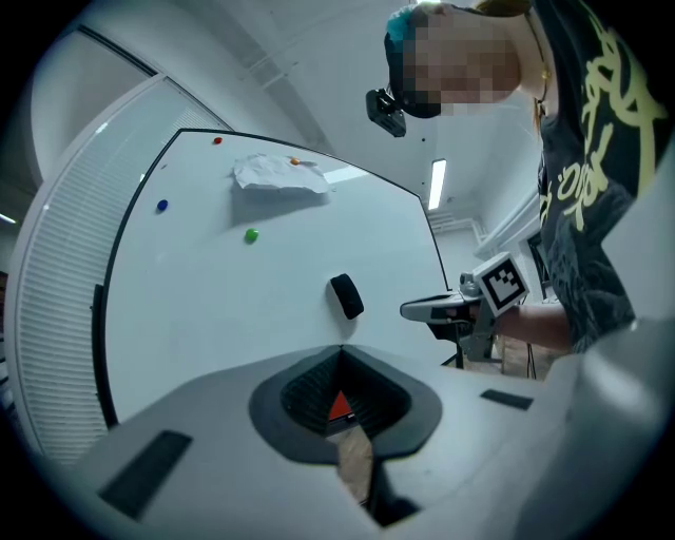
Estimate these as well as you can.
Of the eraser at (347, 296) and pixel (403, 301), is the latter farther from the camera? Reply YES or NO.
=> YES
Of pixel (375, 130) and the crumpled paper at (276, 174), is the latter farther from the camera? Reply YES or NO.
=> NO
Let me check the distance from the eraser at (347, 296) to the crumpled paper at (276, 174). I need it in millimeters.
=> The eraser at (347, 296) and the crumpled paper at (276, 174) sit about 407mm from each other.
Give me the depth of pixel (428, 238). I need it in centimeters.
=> The camera sees pixel (428, 238) at a depth of 72.6cm.
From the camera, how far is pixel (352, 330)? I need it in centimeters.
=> From the lens, pixel (352, 330) is about 40.2cm away.
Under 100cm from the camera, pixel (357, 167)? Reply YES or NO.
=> YES
